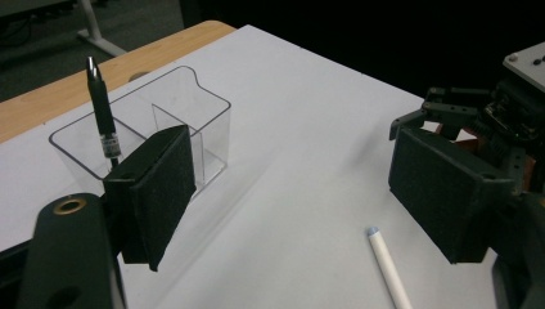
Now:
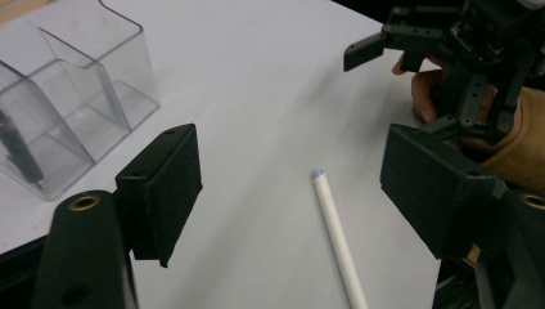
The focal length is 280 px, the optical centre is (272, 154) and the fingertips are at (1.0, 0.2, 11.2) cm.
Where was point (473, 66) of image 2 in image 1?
[511, 141]
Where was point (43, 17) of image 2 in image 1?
[151, 93]
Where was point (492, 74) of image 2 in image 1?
[529, 148]
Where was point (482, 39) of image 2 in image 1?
[516, 119]
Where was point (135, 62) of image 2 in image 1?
[219, 130]
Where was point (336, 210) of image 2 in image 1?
[393, 266]
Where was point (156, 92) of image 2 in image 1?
[227, 153]
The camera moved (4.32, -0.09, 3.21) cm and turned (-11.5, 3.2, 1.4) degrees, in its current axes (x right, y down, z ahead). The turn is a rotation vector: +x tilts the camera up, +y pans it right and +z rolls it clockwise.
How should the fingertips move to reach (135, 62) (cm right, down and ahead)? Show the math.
Same point in image 1: (219, 130)
Lens distortion: small
With the camera's turn undone = (219, 130) rotated by (11.5, -3.2, -1.4) degrees = (199, 72)
Shift in x = 199 - 135 = 64 px
Pixels from centre = 199 - 272 = -73 px
Depth = (focal length * move right - pixels from centre * move ahead) / shift = (280 * 4.32 - (-73) * 3.21) / 64 = (1209.6 - (-234.33)) / 64 = 1443.93 / 64 = 22.6 cm
Right of the camera = (x - centre x) * depth / focal length = (135 - 272) * 22.6 / 280 = -11.1 cm
Down from the camera = (y - centre y) * depth / focal length = (62 - 154) * 22.6 / 280 = -7.4 cm
From the fingertips = (right, down, depth) - fingertips = (-11.1, -7.4, 22.6) - (1.0, 0.2, 11.2) = (-12.1, -7.6, 11.4) cm
If I closed now, would that point be between the fingertips? no
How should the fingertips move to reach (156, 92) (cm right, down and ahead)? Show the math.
Same point in image 1: (227, 153)
Lens distortion: small
With the camera's turn undone = (227, 153) rotated by (11.5, -3.2, -1.4) degrees = (209, 97)
Shift in x = 209 - 156 = 53 px
Pixels from centre = 209 - 272 = -63 px
Depth = (focal length * move right - pixels from centre * move ahead) / shift = (280 * 4.32 - (-63) * 3.21) / 53 = (1209.6 - (-202.23)) / 53 = 1411.83 / 53 = 26.6 cm
Right of the camera = (x - centre x) * depth / focal length = (156 - 272) * 26.6 / 280 = -11.0 cm
Down from the camera = (y - centre y) * depth / focal length = (92 - 154) * 26.6 / 280 = -5.9 cm
From the fingertips = (right, down, depth) - fingertips = (-11.0, -5.9, 26.6) - (1.0, 0.2, 11.2) = (-12.0, -6.1, 15.4) cm
If I closed now, would that point be between the fingertips? no
